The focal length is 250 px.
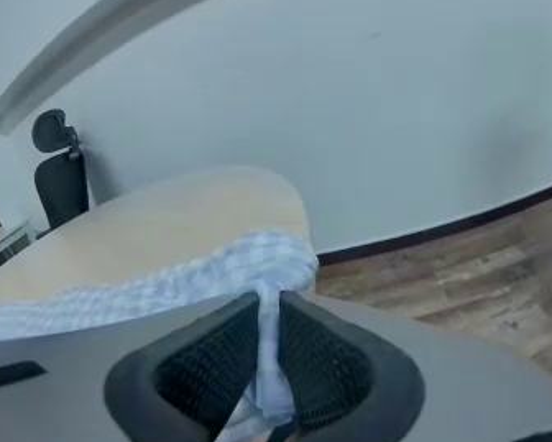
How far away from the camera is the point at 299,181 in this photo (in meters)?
1.064

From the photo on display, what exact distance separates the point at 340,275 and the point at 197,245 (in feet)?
3.229

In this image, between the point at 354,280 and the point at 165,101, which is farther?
the point at 354,280

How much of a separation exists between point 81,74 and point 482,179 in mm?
1986

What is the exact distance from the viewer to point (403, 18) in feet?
2.196

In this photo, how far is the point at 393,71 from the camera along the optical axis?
78.1 cm

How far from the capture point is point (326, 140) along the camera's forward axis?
0.956m

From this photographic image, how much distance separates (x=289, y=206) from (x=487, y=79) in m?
1.055

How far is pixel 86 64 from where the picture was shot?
858 millimetres

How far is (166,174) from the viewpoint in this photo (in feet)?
3.669

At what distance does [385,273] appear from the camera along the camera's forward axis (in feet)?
3.686

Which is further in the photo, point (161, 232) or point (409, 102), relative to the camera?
point (409, 102)

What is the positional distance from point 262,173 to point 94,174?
3.808 ft

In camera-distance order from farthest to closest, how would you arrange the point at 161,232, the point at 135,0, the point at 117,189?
1. the point at 117,189
2. the point at 135,0
3. the point at 161,232

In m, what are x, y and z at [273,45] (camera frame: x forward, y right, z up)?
(0.778, -0.007, 0.646)

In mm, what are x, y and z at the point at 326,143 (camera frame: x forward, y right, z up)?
(964, 205, 308)

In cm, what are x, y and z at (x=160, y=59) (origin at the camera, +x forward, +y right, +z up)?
(83.6, -48.7, 65.1)

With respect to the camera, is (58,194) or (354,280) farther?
(354,280)

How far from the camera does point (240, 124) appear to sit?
3.134 ft

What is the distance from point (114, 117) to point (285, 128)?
82.2 cm

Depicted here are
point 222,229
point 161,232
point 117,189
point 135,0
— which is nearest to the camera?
point 222,229

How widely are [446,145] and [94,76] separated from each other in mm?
1632

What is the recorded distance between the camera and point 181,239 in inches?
15.20
